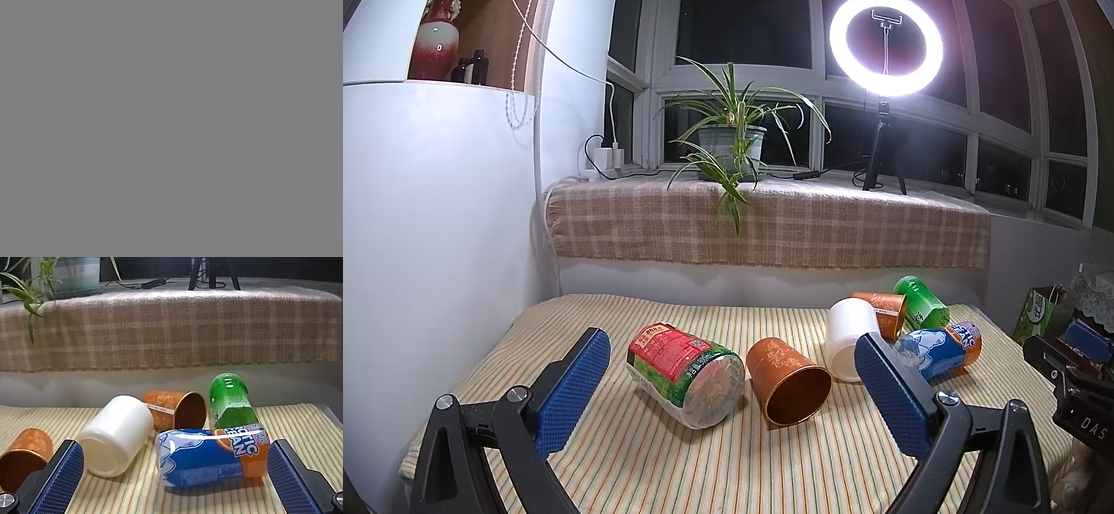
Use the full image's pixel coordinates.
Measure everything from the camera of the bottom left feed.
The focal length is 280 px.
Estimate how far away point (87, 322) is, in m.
0.489
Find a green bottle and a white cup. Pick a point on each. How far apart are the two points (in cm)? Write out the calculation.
Green bottle: at (231, 399), depth ≈ 39.0 cm
White cup: at (117, 440), depth ≈ 29.9 cm
Offset across the image ≈ 14.8 cm
Depth offset = 39.0 − 29.9 = 9.1 cm
Straight-line distance = √(offset across the image² + depth offset²) = √(14.8² + 9.1²) = 17.4 cm
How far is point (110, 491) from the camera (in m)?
0.295
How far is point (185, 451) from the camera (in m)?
0.280
